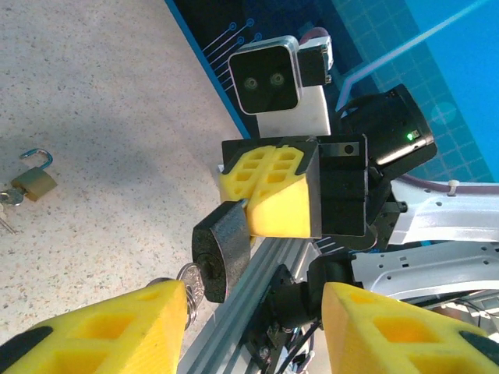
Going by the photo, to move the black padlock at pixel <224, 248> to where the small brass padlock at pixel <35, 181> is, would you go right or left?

left

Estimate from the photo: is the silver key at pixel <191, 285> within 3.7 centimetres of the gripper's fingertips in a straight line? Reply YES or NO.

YES

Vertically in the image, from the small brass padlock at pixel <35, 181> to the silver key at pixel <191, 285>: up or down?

down

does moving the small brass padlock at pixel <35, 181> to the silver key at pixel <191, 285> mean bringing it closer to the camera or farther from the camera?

closer

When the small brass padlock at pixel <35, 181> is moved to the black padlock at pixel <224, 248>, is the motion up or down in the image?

down

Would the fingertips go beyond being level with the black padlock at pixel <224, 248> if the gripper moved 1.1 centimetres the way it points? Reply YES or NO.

NO

